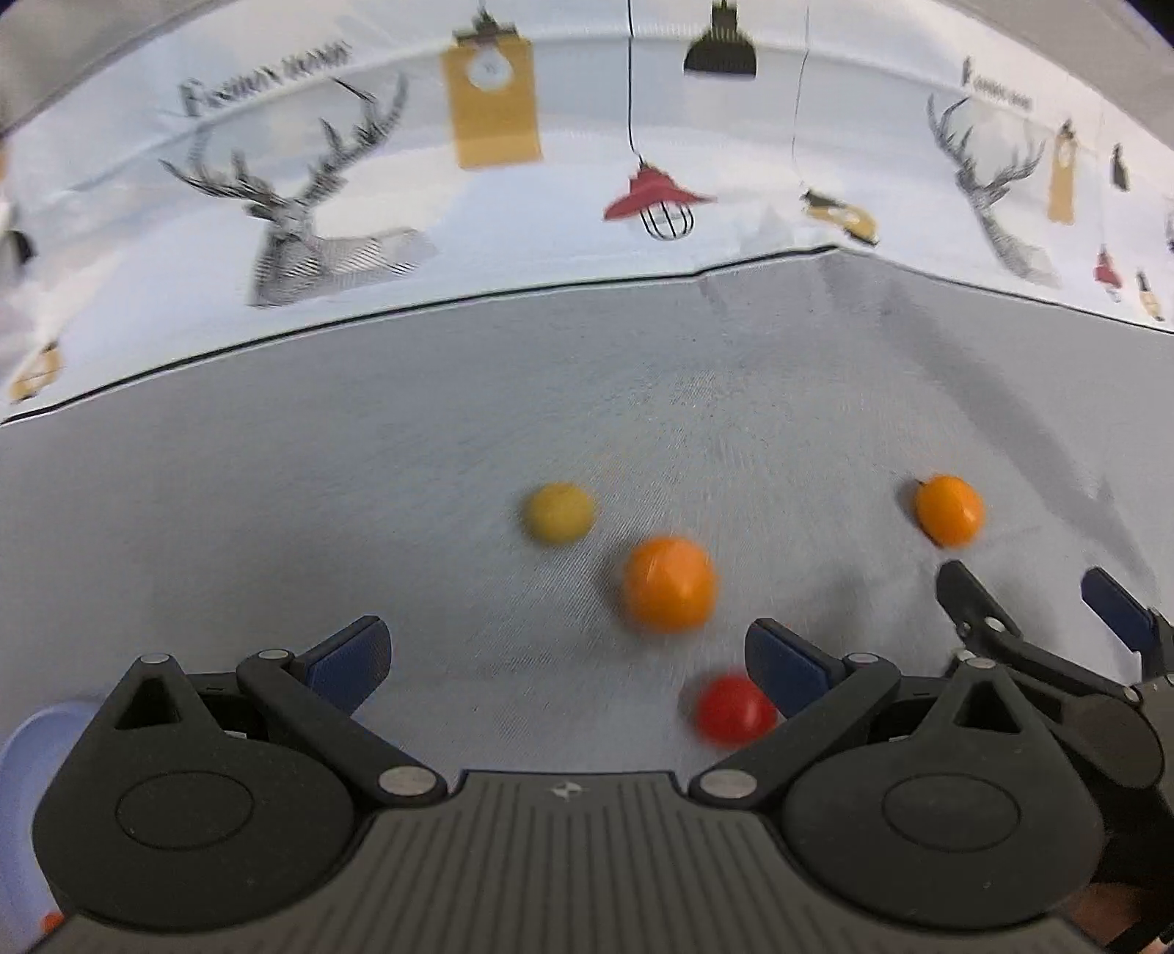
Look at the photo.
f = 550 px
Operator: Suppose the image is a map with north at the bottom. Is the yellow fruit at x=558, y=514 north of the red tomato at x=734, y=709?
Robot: no
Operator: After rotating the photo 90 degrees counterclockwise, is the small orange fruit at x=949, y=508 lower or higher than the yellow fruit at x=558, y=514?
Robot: higher
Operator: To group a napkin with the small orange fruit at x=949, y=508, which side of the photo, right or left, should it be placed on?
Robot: right
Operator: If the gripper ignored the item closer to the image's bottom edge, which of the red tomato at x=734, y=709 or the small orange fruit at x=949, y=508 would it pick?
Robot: the small orange fruit
